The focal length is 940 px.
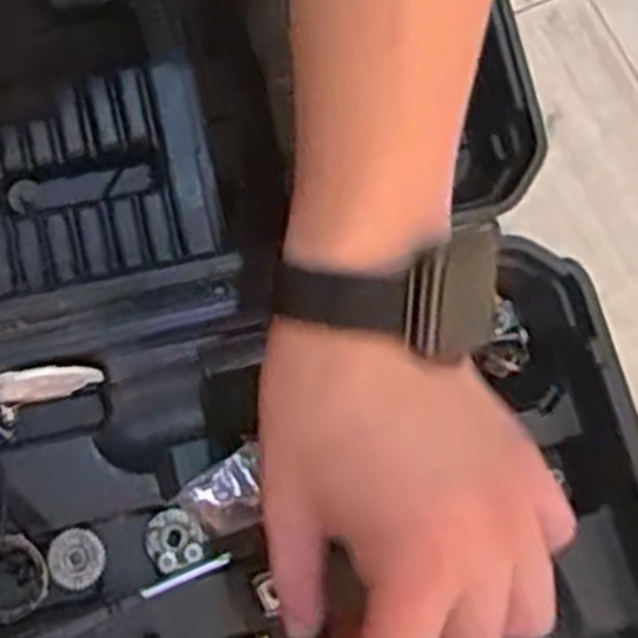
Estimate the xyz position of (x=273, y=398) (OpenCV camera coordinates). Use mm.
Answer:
(-16, 25, 313)

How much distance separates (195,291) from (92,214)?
60 millimetres

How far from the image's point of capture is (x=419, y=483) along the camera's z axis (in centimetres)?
29.5

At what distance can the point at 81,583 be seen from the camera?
0.39 m

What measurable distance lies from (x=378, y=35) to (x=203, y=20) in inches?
6.81

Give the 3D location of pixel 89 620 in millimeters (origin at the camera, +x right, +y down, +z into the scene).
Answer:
(-93, 119, 390)

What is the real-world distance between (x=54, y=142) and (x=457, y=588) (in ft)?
0.79

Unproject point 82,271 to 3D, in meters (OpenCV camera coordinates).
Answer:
(-0.101, -0.020, 0.397)

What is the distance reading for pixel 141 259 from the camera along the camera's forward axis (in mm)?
402

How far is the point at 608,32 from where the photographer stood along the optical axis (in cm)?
49.0

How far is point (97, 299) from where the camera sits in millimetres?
379

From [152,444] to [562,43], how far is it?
0.928 feet

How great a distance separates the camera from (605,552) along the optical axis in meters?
0.42

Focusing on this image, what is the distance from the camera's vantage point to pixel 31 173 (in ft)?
1.30

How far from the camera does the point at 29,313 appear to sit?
1.225ft

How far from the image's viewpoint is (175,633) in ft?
1.31

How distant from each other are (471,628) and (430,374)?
0.247ft
